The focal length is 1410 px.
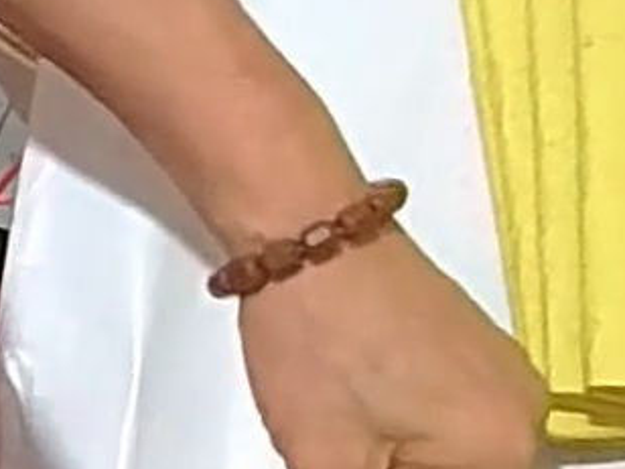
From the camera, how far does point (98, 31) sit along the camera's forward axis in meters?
0.314

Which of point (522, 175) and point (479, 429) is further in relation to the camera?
point (522, 175)

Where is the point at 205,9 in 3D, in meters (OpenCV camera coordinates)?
(-0.025, -0.053, 0.328)

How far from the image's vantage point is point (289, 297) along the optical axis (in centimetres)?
32.3

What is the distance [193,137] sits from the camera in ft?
1.048

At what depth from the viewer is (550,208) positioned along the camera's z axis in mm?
403

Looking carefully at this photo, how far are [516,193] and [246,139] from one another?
125mm

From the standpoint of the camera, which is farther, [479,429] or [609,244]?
[609,244]

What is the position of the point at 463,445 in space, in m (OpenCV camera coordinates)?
(0.034, 0.048, 0.322)

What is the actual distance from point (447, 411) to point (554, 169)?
0.105 meters

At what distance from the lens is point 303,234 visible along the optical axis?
32.0 cm

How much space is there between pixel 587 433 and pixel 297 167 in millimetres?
129

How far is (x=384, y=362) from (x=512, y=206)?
112 mm

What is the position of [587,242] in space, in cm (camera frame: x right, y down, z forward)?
(7.3, 0.2, 38.4)

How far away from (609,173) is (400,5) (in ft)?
0.404

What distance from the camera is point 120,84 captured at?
1.049 feet

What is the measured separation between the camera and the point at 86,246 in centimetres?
42.1

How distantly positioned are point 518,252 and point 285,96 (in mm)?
114

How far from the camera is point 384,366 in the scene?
0.322m

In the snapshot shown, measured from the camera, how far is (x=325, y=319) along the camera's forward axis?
0.321 metres
